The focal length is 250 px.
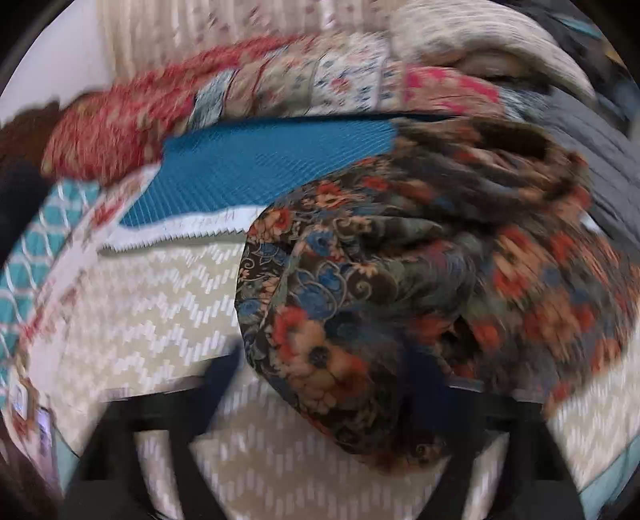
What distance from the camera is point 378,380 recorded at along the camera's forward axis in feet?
0.270

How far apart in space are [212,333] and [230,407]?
0.056m

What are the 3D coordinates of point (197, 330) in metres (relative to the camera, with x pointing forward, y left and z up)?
(0.161, 0.089, -0.042)

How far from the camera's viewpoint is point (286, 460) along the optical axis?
104mm

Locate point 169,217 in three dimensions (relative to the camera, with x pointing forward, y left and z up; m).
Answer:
(0.268, 0.191, 0.071)

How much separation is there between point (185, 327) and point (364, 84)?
517 millimetres

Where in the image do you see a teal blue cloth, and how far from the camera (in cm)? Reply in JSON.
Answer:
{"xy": [260, 168], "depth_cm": 31.2}

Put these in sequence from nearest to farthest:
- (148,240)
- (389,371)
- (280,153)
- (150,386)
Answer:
(389,371), (150,386), (148,240), (280,153)

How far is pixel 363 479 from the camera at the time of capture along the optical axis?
0.305 feet

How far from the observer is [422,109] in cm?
39.1

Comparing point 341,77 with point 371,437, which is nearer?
point 371,437

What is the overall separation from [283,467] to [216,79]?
596 millimetres

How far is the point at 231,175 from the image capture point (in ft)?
1.017

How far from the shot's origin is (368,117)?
42.2 centimetres

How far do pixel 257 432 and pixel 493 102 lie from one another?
2.212ft

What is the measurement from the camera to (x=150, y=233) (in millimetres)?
253

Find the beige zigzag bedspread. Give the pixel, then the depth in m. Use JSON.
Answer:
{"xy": [160, 312], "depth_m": 0.172}

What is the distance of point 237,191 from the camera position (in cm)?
27.9

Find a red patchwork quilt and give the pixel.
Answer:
[120,128]

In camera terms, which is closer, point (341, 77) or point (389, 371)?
point (389, 371)
